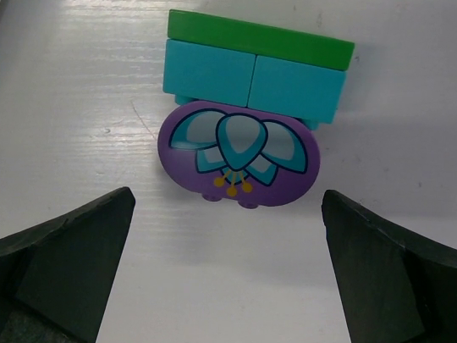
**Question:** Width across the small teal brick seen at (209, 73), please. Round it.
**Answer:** 2 centimetres

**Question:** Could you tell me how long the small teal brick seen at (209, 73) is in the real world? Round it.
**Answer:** 3 centimetres

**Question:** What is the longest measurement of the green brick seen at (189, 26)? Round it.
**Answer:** 6 centimetres

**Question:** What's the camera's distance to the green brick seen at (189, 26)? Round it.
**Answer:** 11 centimetres

